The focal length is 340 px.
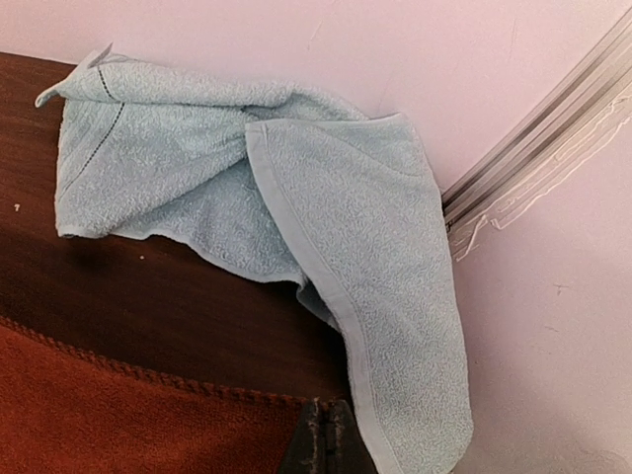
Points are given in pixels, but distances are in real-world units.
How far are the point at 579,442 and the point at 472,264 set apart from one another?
20.5 centimetres

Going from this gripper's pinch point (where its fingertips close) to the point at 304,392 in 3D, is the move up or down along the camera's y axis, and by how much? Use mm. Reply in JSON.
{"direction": "down", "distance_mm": 43}

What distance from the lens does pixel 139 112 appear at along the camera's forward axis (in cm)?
22.3

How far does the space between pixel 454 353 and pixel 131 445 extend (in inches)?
8.82

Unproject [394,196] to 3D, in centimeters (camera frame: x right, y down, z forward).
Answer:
(6.0, -3.1, 26.7)

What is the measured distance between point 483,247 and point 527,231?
0.187ft

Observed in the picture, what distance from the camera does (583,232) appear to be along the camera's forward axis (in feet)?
0.676

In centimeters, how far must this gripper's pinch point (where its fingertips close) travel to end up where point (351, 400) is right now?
12.1

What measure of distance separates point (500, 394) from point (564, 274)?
113mm

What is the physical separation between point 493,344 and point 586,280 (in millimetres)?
102

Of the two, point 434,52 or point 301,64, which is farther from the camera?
point 301,64

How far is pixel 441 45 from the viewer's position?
0.717ft

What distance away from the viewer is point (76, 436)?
0.375 feet

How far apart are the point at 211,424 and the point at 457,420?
167 mm

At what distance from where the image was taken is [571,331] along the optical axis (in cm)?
19.3

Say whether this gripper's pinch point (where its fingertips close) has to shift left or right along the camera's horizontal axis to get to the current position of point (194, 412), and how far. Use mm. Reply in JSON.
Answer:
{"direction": "left", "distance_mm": 62}

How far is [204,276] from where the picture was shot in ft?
0.667

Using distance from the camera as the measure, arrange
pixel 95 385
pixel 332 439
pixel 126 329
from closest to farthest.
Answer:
1. pixel 332 439
2. pixel 95 385
3. pixel 126 329

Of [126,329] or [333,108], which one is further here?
[333,108]

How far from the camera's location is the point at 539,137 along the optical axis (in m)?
0.245

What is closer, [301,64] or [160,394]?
[160,394]

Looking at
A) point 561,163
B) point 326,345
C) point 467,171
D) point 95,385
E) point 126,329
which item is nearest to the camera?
point 95,385

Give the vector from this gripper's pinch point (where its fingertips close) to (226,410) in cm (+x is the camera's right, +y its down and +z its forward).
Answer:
(-4.7, 3.0, 5.0)

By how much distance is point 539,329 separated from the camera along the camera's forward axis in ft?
0.726

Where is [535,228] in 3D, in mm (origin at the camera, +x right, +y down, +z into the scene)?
(190, -5, 255)

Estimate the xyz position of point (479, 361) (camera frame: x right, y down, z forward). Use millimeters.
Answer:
(144, 115, 266)

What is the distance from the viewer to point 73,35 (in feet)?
0.699
